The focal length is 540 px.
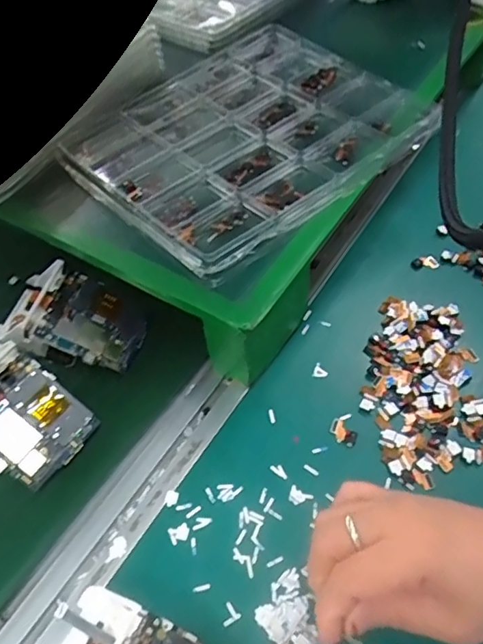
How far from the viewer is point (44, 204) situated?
48.4 cm

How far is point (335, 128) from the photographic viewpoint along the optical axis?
488 millimetres

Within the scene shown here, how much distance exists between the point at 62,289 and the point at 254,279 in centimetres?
17.2

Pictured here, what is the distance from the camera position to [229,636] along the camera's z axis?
334 mm

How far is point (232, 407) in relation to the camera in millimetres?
431

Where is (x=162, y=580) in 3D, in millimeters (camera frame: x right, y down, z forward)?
(-52, 170, 355)

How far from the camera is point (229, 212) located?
0.432 metres

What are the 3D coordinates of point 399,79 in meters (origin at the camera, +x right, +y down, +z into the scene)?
(0.210, -0.322, 0.728)

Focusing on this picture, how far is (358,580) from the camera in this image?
0.861ft

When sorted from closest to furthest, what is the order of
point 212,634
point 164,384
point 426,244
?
point 212,634, point 164,384, point 426,244

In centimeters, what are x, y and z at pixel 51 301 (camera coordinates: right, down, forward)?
(-15.8, -1.7, 45.0)

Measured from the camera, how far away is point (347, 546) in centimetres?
27.3

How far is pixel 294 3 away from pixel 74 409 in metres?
0.592

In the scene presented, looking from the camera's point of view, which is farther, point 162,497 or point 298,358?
point 298,358

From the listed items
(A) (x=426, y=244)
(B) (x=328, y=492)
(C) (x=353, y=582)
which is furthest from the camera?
(A) (x=426, y=244)

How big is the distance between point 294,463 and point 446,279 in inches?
9.02

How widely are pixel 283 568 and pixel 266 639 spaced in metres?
0.043

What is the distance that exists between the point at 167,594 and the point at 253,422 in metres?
0.135

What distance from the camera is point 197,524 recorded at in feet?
1.235

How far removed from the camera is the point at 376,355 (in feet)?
1.486

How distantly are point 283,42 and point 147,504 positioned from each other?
0.492 meters

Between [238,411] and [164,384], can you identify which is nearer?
[238,411]

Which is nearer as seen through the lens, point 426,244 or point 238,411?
point 238,411
